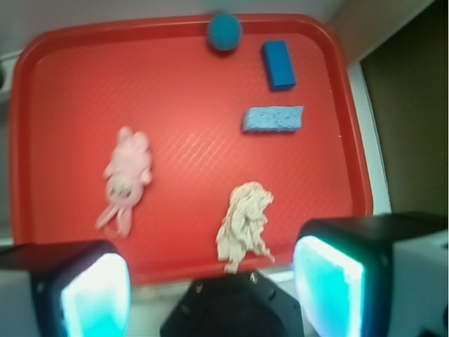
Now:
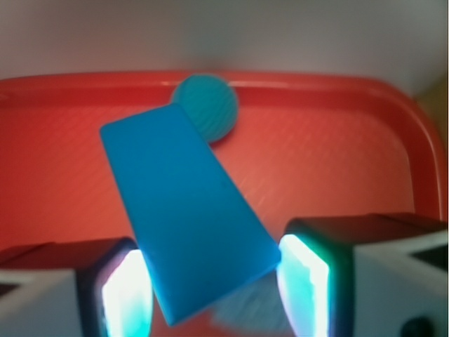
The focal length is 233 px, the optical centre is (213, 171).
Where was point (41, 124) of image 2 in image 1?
[111, 55]
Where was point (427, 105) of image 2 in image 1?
[332, 26]
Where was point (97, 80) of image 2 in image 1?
[147, 24]
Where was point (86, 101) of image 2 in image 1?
[141, 38]
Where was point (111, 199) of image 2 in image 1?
[170, 92]
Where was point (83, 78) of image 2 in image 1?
[138, 24]
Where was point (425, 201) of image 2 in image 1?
[335, 74]
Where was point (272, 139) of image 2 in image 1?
[253, 51]
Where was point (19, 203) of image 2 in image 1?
[108, 104]
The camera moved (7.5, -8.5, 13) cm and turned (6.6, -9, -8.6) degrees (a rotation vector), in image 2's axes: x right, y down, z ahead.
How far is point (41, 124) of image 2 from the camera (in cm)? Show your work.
Match in image 1: (111, 55)
Lens distortion: too large to triangulate
Estimated depth ≈ 17.2 cm
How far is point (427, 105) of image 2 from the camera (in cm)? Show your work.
Match in image 1: (332, 26)
Lens distortion: too large to triangulate
Estimated depth ≈ 15.0 cm
